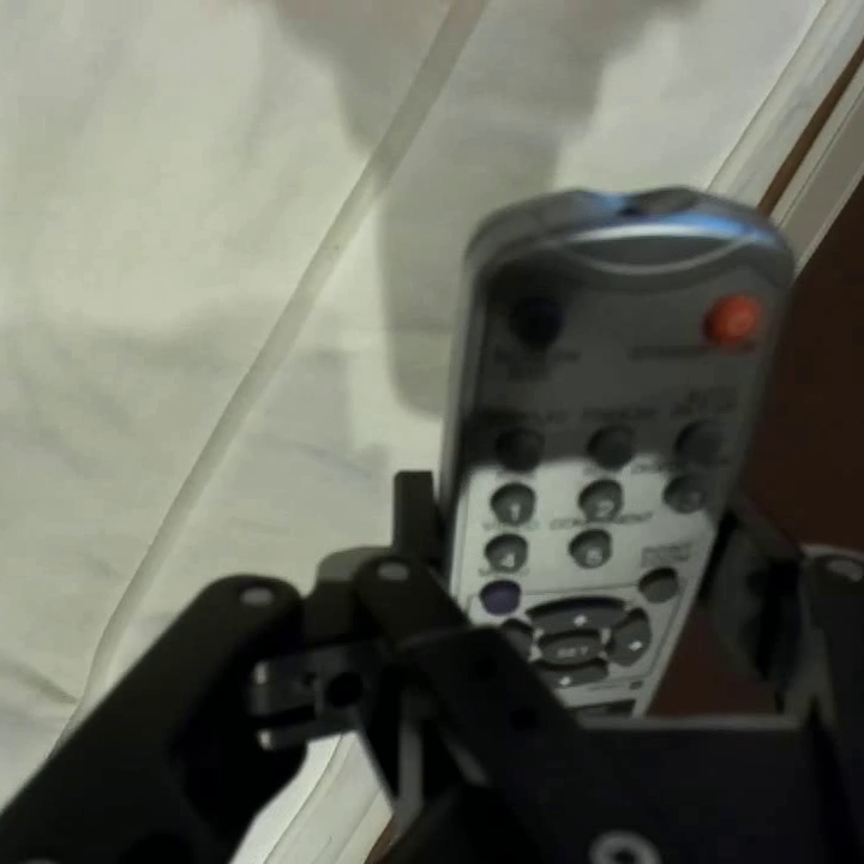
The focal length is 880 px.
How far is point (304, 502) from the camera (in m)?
0.307
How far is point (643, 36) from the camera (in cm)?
23.9
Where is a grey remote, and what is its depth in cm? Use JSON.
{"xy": [618, 371], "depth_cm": 13.0}
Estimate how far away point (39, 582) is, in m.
0.328
